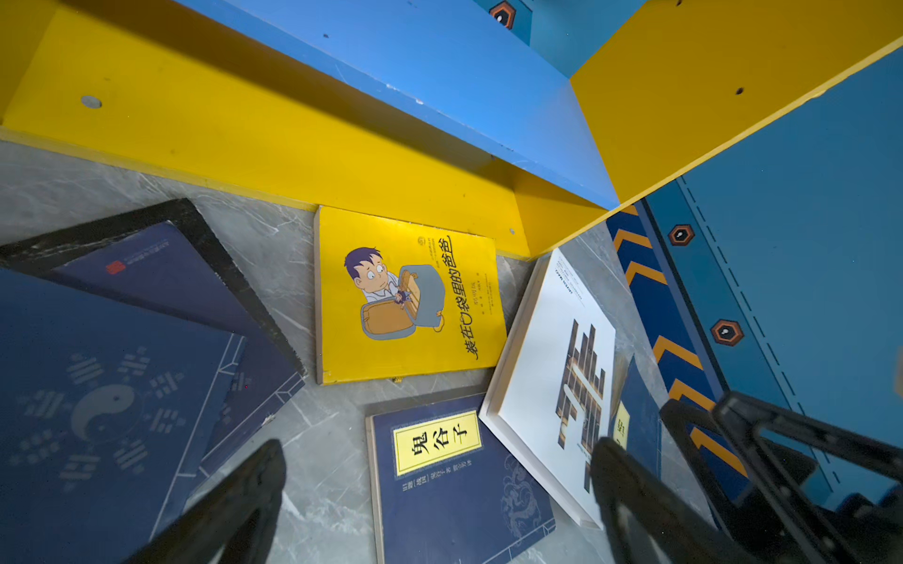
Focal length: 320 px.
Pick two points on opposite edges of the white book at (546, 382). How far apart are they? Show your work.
Actual size: about 27.8 cm
Endpoints: (539, 483), (557, 249)
Apparent size = sqrt((557 - 539)^2 + (483 - 249)^2) = 235 px
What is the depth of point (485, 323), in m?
0.353
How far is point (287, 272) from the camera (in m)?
0.262
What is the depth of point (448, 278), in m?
0.343
